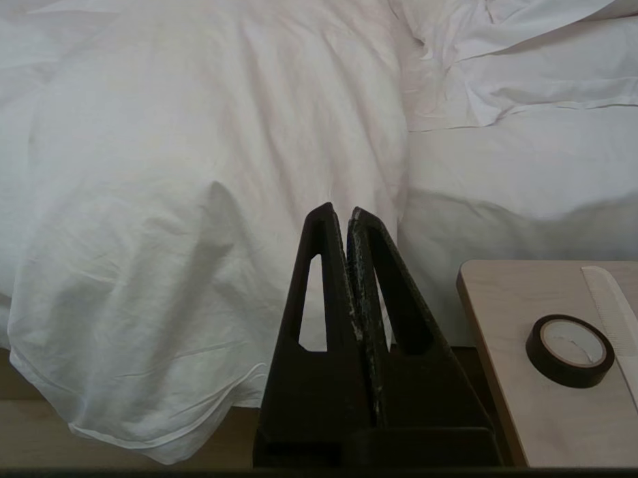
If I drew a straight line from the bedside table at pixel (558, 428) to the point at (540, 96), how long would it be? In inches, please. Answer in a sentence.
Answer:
Going straight from the bedside table at pixel (558, 428) to the point at (540, 96) covers 14.4 inches.
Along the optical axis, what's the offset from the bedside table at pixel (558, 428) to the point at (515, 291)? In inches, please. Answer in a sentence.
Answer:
From the viewpoint, the point at (515, 291) is farther than the bedside table at pixel (558, 428) by approximately 4.1 inches.
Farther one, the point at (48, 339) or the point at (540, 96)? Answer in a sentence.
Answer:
From the camera's viewpoint, the farther of the point at (48, 339) and the point at (540, 96) is the point at (540, 96).
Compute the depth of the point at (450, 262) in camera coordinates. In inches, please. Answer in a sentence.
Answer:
The picture puts the point at (450, 262) at a depth of 18.9 inches.
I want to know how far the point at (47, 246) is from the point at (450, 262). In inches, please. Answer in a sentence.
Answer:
The segment joining the point at (47, 246) and the point at (450, 262) has a length of 15.2 inches.
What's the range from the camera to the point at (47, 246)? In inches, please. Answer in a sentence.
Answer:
The point at (47, 246) lies at roughly 14.1 inches from the camera.
